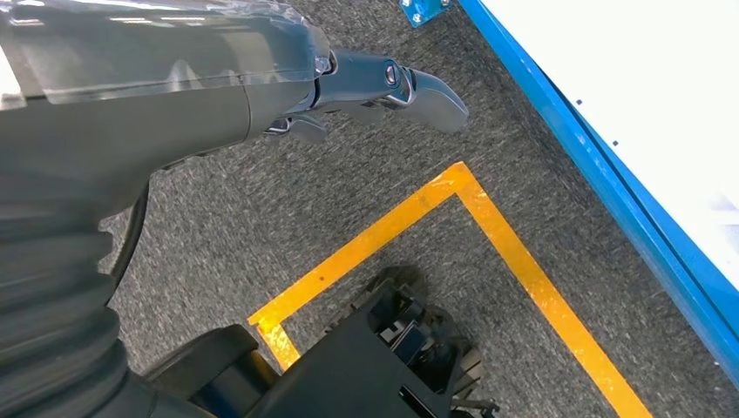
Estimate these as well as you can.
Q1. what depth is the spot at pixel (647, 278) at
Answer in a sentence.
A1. Its depth is about 33.6 cm.

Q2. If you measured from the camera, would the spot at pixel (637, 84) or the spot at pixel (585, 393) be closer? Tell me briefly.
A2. Closer: the spot at pixel (637, 84)

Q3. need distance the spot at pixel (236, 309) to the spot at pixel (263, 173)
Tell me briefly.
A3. Close to 14.5 cm.

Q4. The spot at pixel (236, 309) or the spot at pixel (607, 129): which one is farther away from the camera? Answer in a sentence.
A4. The spot at pixel (236, 309) is the more distant one.

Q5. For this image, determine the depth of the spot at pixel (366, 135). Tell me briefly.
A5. Roughly 39.3 cm.

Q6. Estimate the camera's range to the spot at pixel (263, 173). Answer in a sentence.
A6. It's roughly 40.5 cm from the lens.

